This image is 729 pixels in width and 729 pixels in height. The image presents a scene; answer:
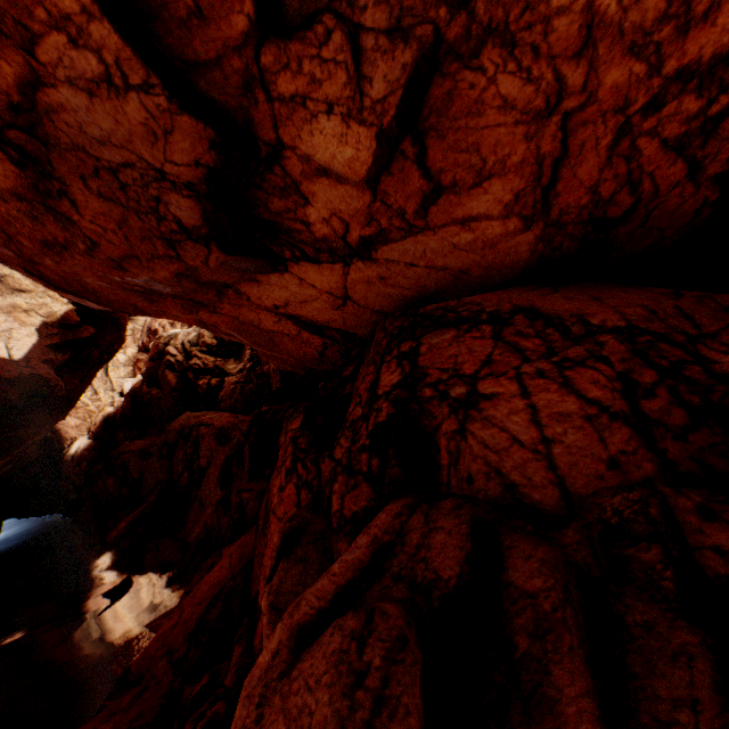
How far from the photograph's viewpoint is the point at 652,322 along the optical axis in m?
4.57

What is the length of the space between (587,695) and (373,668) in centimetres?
141

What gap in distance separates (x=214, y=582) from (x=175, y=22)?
15692mm

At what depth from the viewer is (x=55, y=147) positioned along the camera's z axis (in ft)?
21.6

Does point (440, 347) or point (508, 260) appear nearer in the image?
point (440, 347)

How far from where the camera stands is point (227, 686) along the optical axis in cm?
542

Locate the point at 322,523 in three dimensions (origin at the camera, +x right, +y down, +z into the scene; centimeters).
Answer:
(-63, 241, 554)

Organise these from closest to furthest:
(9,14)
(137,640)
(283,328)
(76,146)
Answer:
(9,14)
(76,146)
(283,328)
(137,640)

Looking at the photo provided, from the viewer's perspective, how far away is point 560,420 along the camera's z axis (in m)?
4.24

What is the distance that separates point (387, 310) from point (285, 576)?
236 inches

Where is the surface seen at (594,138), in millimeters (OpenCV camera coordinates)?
(3175, -3128, 5043)

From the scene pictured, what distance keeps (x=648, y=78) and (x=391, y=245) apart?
13.8ft

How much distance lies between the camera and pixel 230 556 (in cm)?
1423

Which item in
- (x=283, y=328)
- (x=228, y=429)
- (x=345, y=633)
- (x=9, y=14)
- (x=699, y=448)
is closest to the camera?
(x=345, y=633)

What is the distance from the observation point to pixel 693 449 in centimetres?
388

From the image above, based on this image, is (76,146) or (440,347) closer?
(440,347)

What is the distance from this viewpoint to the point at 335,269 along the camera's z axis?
8.15 meters

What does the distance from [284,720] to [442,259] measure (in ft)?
22.5

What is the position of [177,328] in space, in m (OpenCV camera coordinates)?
(-23.41, -4.48, 45.53)

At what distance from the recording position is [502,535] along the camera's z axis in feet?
11.9

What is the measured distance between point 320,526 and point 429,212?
5.53 metres

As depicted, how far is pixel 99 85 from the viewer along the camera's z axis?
16.9 feet

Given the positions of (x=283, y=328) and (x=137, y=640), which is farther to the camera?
(x=137, y=640)
